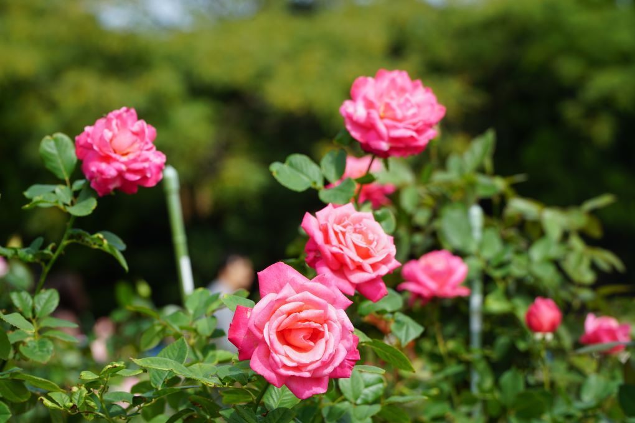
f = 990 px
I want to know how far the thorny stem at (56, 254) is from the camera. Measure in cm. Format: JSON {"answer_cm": 88.3}
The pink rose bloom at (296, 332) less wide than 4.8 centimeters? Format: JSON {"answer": false}
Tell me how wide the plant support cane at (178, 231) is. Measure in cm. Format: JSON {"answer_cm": 1.5}
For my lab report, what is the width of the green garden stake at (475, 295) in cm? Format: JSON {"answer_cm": 1.3}
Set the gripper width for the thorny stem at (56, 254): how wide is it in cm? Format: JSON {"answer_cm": 0.5}
